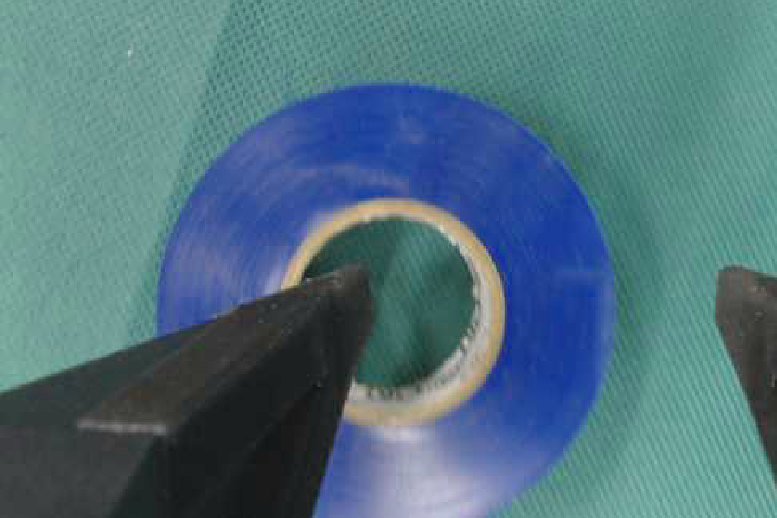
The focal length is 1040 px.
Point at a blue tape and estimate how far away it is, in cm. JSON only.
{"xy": [534, 342], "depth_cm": 18.0}
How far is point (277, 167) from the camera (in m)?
0.172
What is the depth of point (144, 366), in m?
0.106
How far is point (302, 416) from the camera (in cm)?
13.2
